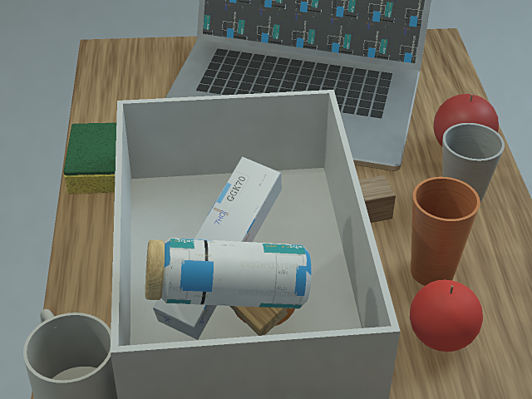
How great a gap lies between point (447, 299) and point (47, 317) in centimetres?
39.9

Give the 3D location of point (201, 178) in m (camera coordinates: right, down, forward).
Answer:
(-0.082, -0.027, 1.168)

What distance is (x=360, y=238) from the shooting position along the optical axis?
0.963 m

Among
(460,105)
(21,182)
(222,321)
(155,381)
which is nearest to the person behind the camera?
(155,381)

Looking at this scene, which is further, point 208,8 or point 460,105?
point 208,8

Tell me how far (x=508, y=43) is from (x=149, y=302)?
2.299 metres

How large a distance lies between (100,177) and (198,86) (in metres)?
0.241

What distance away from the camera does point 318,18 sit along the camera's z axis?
1.345 meters

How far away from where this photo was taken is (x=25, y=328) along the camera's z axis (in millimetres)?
2095

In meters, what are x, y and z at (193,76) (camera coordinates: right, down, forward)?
(-0.105, -0.177, 1.322)

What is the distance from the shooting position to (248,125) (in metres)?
1.129

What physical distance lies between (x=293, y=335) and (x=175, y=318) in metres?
0.135

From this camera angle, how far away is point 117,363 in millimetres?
822

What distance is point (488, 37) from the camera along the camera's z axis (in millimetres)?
3046

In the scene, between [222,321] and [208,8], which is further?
[208,8]

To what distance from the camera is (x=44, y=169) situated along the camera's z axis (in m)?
2.513

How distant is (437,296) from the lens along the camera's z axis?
0.936 m
